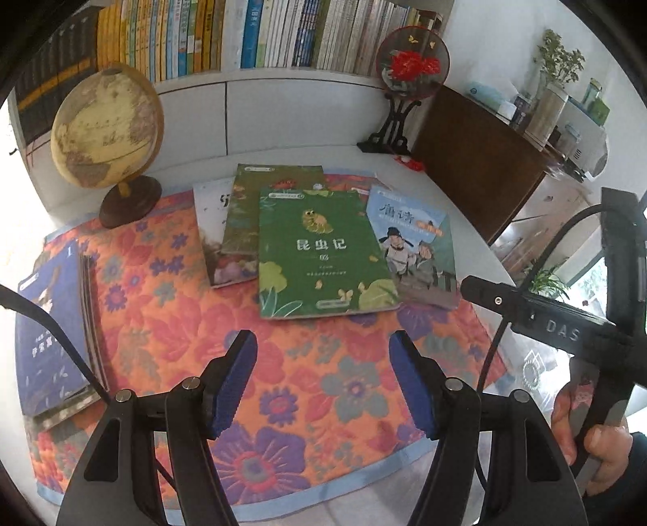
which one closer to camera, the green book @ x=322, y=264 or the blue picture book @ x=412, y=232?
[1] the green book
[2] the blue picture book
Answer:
[1]
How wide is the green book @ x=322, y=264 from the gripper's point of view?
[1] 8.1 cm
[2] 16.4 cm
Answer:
[2]
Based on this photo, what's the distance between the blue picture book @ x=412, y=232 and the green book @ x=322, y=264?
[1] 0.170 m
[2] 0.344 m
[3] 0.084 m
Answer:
[1]
